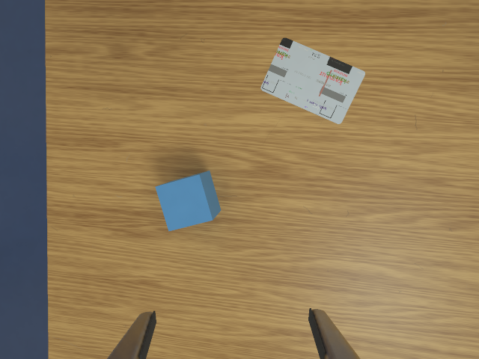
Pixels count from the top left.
Query: what's the in-plane offset to the card at 312,81 from the tool tip's line
Result: right: 8 cm, up: 9 cm
Query: How long is a straight line from the fingertips to the block at 188,200?
Result: 16 cm
Query: Work out how the tool tip must move in its own frame to touch the point at 380,10.
Result: right: 14 cm, up: 15 cm, forward: 21 cm
Query: Where does the point at 386,310 sit, left or right, with respect to the gripper?
Result: right
Query: how much do we translate the arm in the plane perpendicular to the gripper's axis to target the point at 410,82
Result: right: 17 cm, up: 9 cm
Query: What is the remaining forward travel for the fingers to reach the card at 312,81?
Result: 20 cm
Query: Still short of the point at 386,310 after the jaws advance 6.5 cm straight ahead? Write 1 for yes and 0 for no.
Result: 1
